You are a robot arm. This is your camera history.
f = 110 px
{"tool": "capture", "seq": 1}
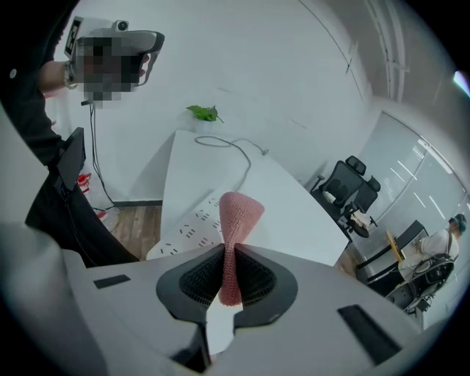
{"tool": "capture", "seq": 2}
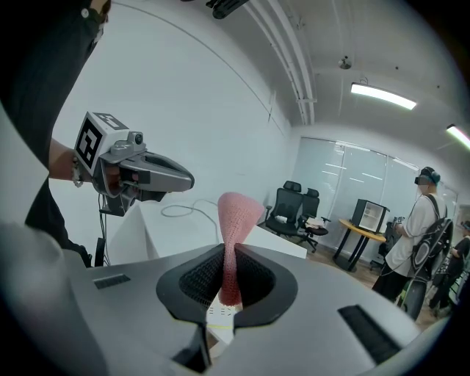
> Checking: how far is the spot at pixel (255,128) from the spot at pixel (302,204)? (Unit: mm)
1813 millimetres
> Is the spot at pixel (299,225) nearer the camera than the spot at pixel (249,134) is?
no
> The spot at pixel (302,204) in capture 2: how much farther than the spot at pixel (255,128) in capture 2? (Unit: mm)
738 millimetres
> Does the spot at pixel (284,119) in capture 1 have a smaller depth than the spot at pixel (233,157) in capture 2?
yes
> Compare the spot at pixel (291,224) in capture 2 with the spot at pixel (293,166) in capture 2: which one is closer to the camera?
the spot at pixel (291,224) in capture 2
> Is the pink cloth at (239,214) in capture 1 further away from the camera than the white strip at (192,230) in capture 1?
no
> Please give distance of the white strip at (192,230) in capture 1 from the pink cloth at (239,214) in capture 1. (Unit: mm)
105 millimetres
